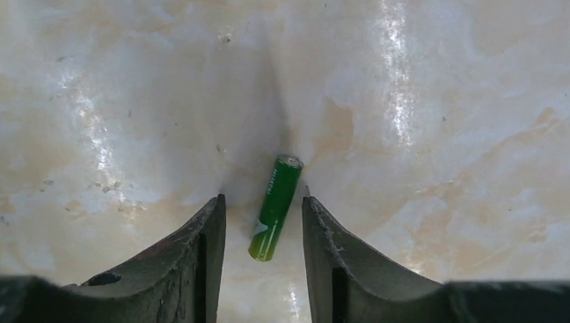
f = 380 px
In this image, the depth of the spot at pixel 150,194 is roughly 14.9 cm.
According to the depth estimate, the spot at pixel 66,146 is 14.0 cm from the camera.
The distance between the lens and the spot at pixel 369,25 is 12.7 cm.
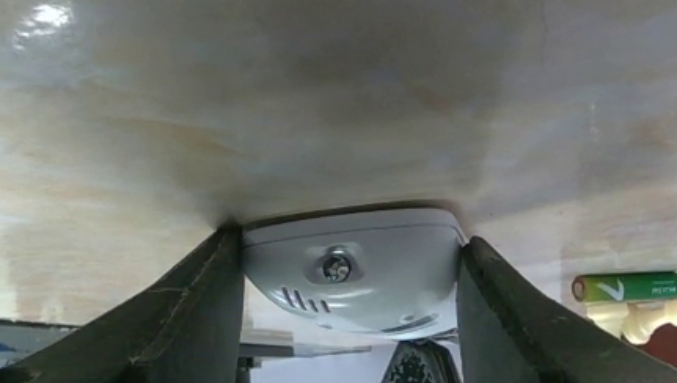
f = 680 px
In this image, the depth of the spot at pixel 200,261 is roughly 12.1 cm.
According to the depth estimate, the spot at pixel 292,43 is 6.6 cm from the camera.
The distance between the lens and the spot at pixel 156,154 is 9.6 cm.
